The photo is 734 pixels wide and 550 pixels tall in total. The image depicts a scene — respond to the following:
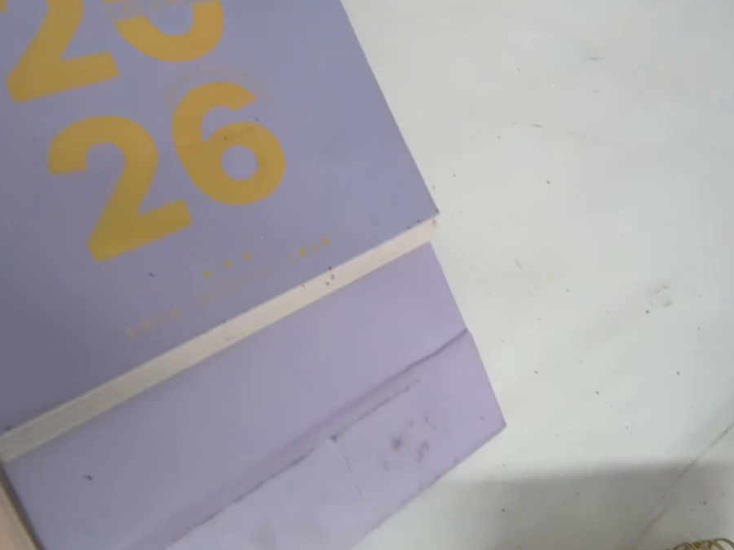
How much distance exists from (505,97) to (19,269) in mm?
196

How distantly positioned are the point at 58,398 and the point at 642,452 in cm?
23.3

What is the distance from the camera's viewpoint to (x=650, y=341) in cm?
25.8

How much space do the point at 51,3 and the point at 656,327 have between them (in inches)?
10.44

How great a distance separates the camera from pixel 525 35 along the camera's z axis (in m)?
0.259

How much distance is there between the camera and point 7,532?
0.128m

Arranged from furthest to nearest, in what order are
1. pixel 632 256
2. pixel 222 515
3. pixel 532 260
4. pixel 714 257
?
pixel 714 257, pixel 632 256, pixel 532 260, pixel 222 515

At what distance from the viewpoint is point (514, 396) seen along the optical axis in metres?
0.217

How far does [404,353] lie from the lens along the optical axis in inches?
7.70

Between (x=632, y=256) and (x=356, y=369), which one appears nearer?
(x=356, y=369)

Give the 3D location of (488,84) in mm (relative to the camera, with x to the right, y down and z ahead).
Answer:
(50, -74, 243)

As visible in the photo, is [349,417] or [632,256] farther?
[632,256]

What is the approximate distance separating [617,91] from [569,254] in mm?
89

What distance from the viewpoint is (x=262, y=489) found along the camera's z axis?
0.163 meters

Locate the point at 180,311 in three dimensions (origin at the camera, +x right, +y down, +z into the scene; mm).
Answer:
(-55, 10, 158)

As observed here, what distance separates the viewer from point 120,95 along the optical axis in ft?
0.533

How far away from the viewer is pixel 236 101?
0.588 feet

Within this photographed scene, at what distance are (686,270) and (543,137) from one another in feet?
0.330

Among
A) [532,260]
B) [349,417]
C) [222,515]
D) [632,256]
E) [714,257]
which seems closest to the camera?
[222,515]

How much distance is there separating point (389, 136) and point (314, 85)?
3.1 centimetres

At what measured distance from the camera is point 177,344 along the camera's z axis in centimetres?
15.6

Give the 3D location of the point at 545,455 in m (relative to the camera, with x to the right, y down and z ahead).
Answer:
(0.071, 0.069, 0.218)
